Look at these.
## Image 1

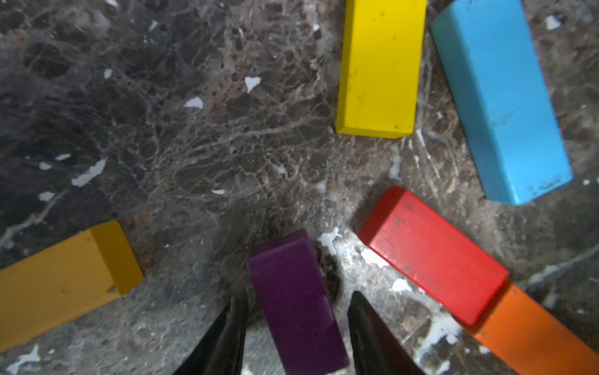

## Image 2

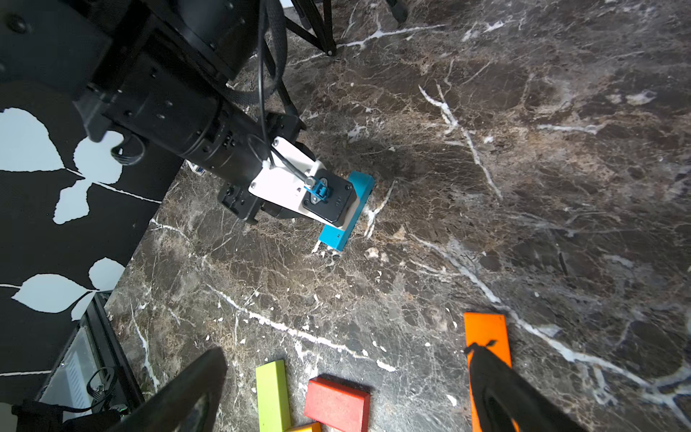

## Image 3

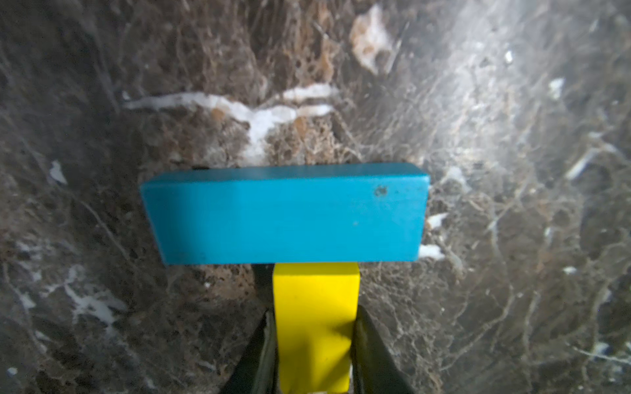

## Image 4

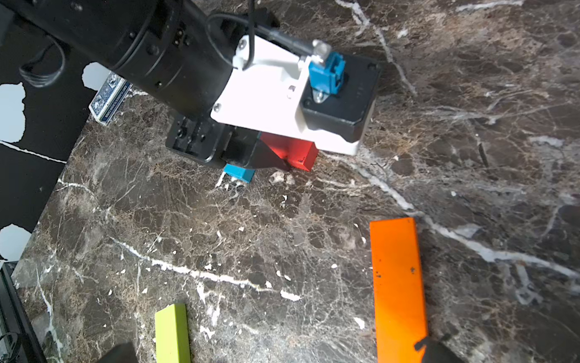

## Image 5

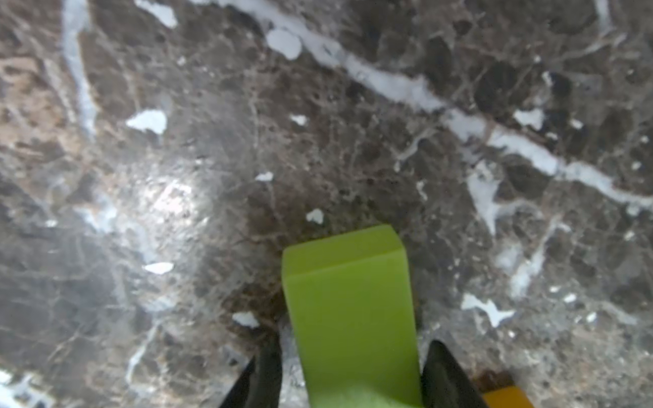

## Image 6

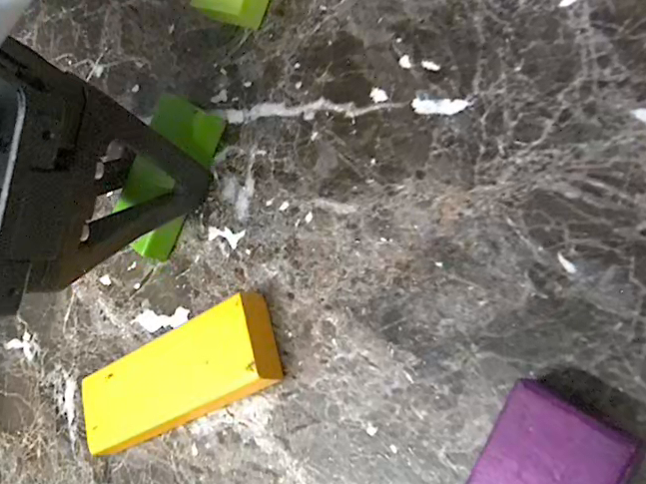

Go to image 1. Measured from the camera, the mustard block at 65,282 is 86 millimetres away.
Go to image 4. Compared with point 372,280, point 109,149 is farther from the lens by 258 millimetres.
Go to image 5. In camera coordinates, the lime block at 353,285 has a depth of 82 millimetres.
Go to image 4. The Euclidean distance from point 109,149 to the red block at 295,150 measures 376 millimetres.
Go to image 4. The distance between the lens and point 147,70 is 151 millimetres.
